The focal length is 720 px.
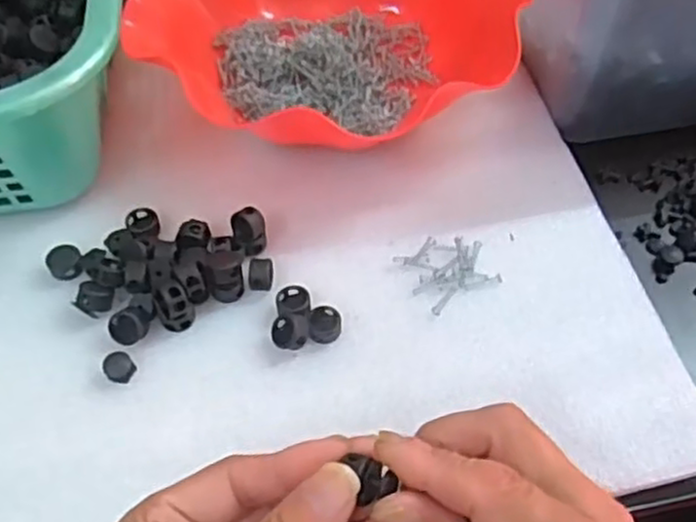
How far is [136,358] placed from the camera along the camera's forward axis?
1.161 feet

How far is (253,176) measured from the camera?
0.420 metres

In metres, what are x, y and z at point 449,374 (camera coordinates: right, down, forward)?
(0.050, 0.055, 0.348)

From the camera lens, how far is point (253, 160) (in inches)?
16.80

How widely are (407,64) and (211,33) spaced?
0.127m

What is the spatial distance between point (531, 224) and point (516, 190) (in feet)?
0.098

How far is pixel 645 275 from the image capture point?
0.395 meters

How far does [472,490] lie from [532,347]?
5.36 inches

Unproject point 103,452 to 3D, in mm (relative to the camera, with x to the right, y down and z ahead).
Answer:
(-108, 86, 330)

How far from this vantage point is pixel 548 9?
16.23 inches

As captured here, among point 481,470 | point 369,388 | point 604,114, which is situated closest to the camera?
point 481,470

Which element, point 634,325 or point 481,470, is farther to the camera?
point 634,325

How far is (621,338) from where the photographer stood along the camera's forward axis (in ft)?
1.160

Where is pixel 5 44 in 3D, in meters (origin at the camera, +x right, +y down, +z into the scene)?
(-0.194, -0.124, 0.424)

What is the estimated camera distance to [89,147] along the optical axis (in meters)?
0.405

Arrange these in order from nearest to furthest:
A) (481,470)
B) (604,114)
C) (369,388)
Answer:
(481,470) → (369,388) → (604,114)

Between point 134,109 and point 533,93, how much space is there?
0.252m

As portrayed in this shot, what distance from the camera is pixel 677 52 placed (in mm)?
393

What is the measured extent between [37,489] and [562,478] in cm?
22.3

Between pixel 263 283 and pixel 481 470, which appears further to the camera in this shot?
pixel 263 283

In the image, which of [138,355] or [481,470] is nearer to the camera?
[481,470]

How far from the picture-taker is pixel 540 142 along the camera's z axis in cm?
44.1

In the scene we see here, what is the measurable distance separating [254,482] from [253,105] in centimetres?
24.6
